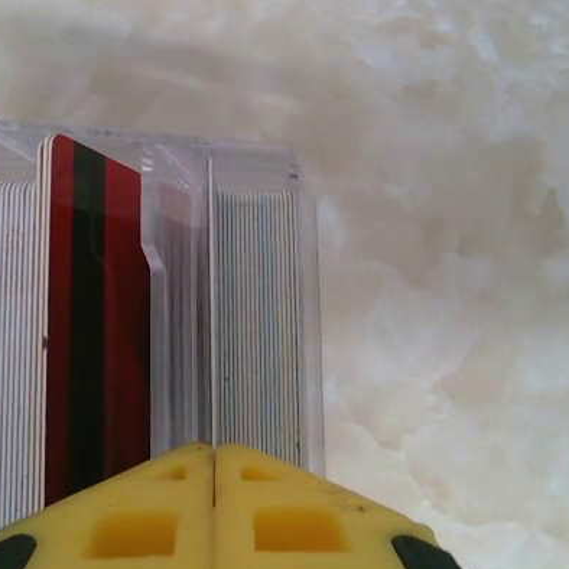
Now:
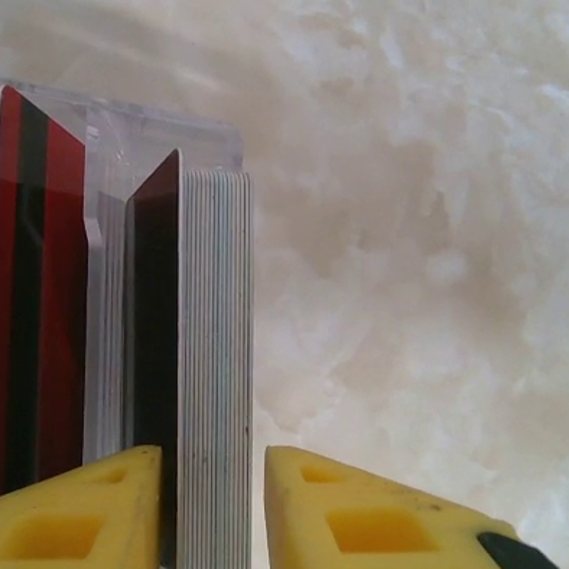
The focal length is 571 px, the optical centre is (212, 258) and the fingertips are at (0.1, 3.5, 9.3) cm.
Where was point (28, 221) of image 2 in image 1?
[94, 250]
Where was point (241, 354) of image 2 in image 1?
[290, 363]
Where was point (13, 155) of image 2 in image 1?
[67, 194]
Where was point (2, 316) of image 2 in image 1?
[60, 338]
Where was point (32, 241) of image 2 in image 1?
[101, 267]
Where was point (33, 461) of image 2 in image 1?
[104, 463]
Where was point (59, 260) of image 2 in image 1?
[122, 284]
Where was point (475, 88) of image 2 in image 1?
out of view
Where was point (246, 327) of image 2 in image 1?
[295, 338]
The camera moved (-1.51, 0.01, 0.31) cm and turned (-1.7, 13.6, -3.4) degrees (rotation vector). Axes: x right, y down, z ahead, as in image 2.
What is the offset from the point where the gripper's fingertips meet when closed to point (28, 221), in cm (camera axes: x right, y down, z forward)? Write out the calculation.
In image 1: (94, 250)
Lens distortion: small
Corrected for the turn = (94, 250) rotated by (1.7, -13.6, 3.4) degrees = (-56, 220)
Disparity in x = -56 − 28 = -84 px
Pixels from centre = -56 − 212 = -268 px
Depth = (focal length × move right − pixels from centre × move ahead) ÷ disparity = (571 × (-1.51) − (-268) × 0.31) ÷ (-84) = (-862.21 − (-83.08)) ÷ (-84) = -779.13 ÷ (-84) = 9.3 cm
Right of the camera = (x − centre x) × depth ÷ focal length = (28 − 212) × 9.3 ÷ 571 = -3.0 cm
Down from the camera = (y − centre y) × depth ÷ focal length = (221 − 258) × 9.3 ÷ 571 = -0.6 cm
From the fingertips = (right, down, depth) − fingertips = (-3.0, -0.6, 9.3) − (0.1, 3.5, 9.3) = (-3.1, -4.1, 0.0) cm
Is that point where the fingertips would close? no
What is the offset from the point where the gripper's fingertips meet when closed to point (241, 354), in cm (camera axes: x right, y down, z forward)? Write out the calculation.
In image 1: (290, 363)
Lens distortion: small
Corrected for the turn = (290, 363) rotated by (1.7, -13.6, 3.4) degrees = (148, 346)
Disparity in x = 148 − 241 = -93 px
Pixels from centre = 148 − 212 = -64 px
Depth = (focal length × move right − pixels from centre × move ahead) ÷ disparity = (571 × (-1.51) − (-64) × 0.31) ÷ (-93) = (-862.21 − (-19.84)) ÷ (-93) = -842.37 ÷ (-93) = 9.1 cm
Right of the camera = (x − centre x) × depth ÷ focal length = (241 − 212) × 9.1 ÷ 571 = 0.5 cm
Down from the camera = (y − centre y) × depth ÷ focal length = (354 − 258) × 9.1 ÷ 571 = 1.5 cm
From the fingertips = (right, down, depth) − fingertips = (0.5, 1.5, 9.1) − (0.1, 3.5, 9.3) = (0.4, -2.0, -0.2) cm
Is that point where the fingertips would close? no
